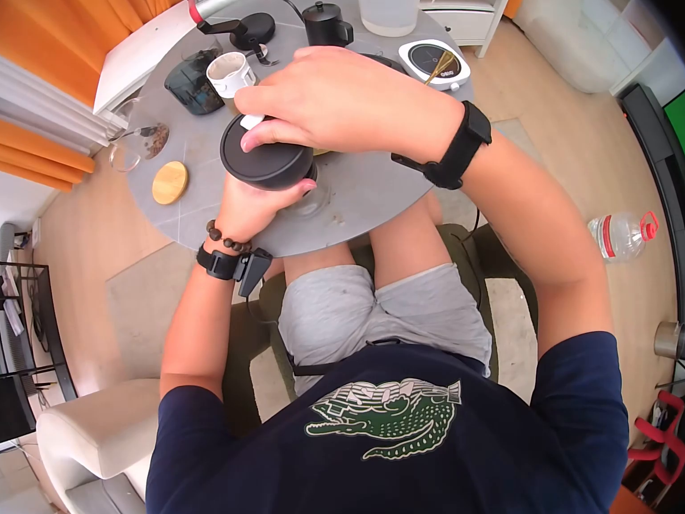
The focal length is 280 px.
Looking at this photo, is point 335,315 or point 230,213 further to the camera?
point 335,315

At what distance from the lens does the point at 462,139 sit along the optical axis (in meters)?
0.17

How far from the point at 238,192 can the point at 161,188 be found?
0.829 ft

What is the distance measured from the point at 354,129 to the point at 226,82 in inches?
10.94

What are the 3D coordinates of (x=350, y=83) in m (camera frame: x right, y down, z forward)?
(0.009, -0.126, 0.172)

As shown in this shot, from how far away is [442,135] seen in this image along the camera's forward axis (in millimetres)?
175

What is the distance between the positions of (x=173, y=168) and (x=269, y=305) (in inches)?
15.65

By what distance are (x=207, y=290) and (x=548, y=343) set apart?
40.5 centimetres

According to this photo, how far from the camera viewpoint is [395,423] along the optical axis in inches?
10.05

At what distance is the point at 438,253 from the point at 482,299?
0.24 m

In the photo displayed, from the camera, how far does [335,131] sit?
0.19 m

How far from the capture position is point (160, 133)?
0.45 m

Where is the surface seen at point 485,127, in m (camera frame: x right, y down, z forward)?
(0.109, -0.098, 0.169)

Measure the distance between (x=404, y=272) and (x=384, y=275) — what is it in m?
0.06

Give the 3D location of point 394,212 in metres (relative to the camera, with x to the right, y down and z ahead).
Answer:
(0.080, -0.069, 0.412)

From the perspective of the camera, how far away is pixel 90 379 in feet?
3.81

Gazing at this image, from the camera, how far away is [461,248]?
0.61 m

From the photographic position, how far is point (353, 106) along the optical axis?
0.17m

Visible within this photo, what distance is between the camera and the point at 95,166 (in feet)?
4.15
